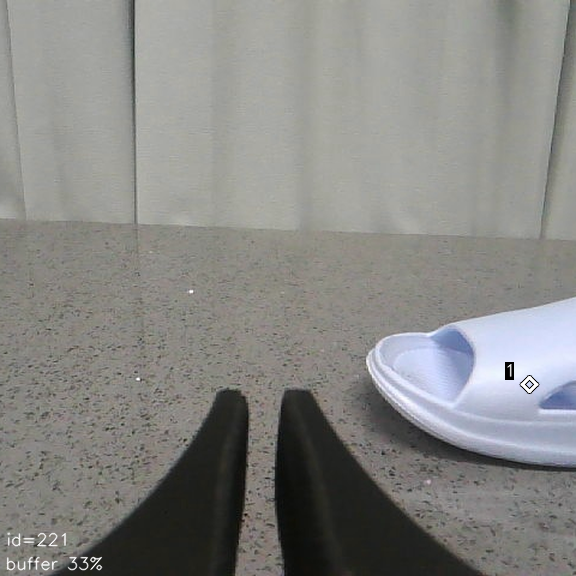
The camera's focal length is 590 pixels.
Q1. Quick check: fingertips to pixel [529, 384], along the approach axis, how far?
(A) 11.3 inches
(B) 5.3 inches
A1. (B)

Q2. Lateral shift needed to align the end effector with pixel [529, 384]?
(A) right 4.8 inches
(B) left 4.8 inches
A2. (A)

